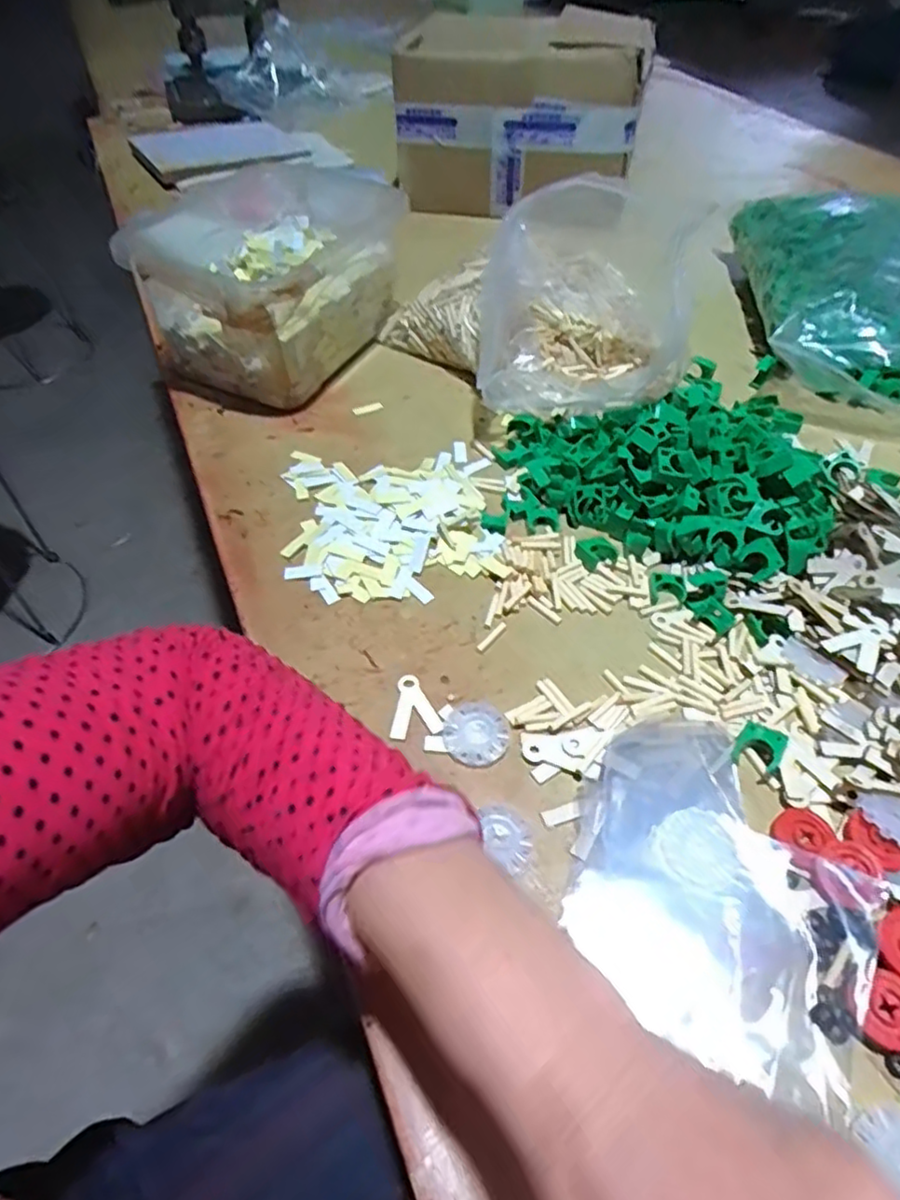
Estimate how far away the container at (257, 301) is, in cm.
63.3
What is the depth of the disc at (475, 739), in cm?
39.7
